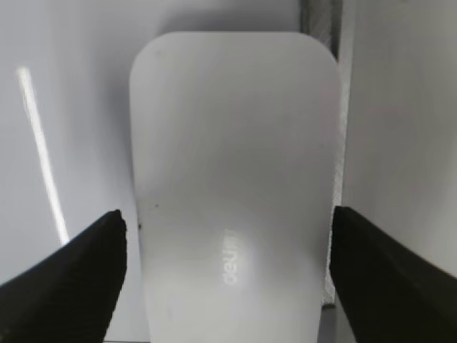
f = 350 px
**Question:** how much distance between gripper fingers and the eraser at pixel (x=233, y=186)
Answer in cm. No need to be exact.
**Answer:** 2 centimetres.

